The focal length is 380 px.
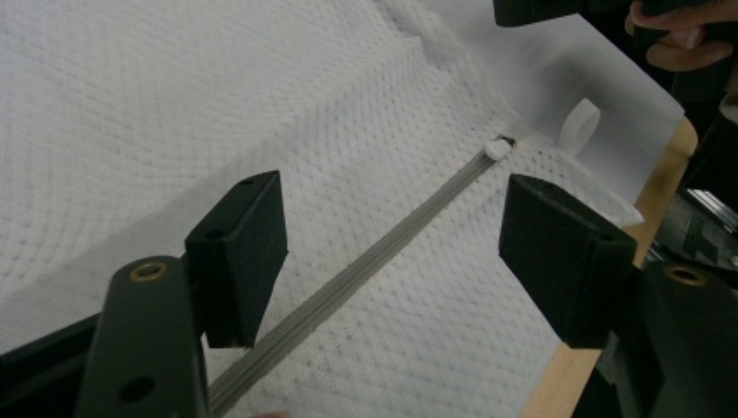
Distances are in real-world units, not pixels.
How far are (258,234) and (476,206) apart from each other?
13.7 centimetres

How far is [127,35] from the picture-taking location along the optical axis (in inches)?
7.07

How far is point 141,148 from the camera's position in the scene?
0.517ft

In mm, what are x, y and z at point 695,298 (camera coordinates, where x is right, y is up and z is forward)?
(56, -15, 65)

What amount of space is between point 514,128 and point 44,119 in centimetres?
23.4

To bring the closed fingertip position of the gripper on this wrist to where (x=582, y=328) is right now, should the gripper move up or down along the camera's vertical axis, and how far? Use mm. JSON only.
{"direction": "down", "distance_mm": 30}

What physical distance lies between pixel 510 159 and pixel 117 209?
191 mm

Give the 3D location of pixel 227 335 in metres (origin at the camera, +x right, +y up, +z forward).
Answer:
(-0.030, -0.027, 0.081)

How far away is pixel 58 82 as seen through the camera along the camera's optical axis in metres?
0.16

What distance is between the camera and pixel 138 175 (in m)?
0.15

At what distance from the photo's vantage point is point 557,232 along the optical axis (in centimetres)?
8.7

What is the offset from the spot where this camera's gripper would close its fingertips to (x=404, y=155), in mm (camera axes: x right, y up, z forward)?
(14, 24, 95)

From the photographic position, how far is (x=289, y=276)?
154mm

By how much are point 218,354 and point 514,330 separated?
12.7cm

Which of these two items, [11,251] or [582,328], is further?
[11,251]

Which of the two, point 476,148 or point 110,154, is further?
point 476,148

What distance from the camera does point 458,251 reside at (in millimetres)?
185

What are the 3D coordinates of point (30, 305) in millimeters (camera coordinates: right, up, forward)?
(-110, -31, 122)

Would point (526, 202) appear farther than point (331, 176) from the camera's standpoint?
No

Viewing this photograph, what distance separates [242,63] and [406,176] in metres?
0.10

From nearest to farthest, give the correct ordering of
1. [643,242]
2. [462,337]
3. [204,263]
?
[204,263]
[462,337]
[643,242]

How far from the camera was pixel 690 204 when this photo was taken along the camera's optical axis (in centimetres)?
141.9

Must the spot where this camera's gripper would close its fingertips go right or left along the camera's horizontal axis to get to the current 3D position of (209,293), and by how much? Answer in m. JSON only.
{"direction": "left", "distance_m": 0.037}

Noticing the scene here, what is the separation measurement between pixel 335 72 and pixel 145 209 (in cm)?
12.1

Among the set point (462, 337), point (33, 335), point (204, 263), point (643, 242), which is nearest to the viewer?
point (204, 263)

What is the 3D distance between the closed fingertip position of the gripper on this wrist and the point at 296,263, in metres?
0.07

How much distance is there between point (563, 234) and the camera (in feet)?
0.28
